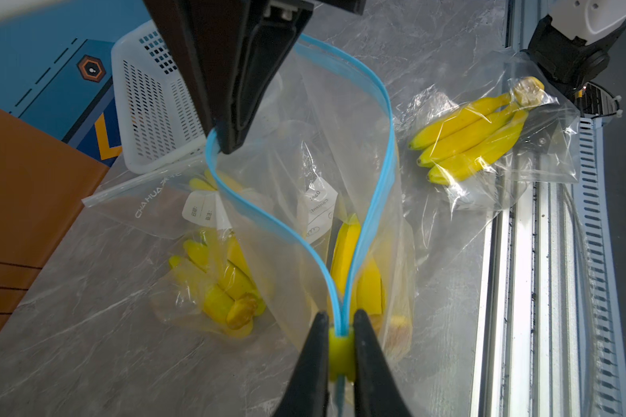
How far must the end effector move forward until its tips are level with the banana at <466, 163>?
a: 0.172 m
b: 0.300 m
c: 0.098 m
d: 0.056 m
b
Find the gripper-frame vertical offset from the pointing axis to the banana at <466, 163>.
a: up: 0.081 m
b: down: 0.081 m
b
